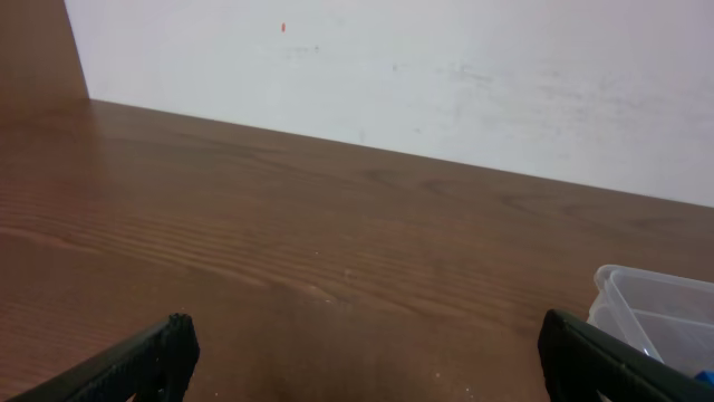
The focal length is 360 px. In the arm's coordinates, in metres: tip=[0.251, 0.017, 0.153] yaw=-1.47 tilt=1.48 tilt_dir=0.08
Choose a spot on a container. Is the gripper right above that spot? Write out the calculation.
Container: at (658, 307)
Going straight down, the gripper lands: below the image
Offset right in the image ≈ 0.230 m
Offset up in the image ≈ 0.115 m
Image right, in the arm's axes = (cos(yaw), sin(yaw)) = (cos(-1.47), sin(-1.47)) = (0.101, -0.995)
Image up, in the arm's axes = (-sin(yaw), cos(yaw)) = (0.995, 0.101)
Move = offset right · image right + offset up · image up = 0.230 · (0.101, -0.995) + 0.115 · (0.995, 0.101) = (0.138, -0.217) m
New position = tip + move = (0.251, 0.017) + (0.138, -0.217) = (0.389, -0.200) m
Length of the move = √(0.138² + (-0.217)²) = 0.257 m
Lined up (within 0.02 m)? 0.257 ≥ 0.02, so no
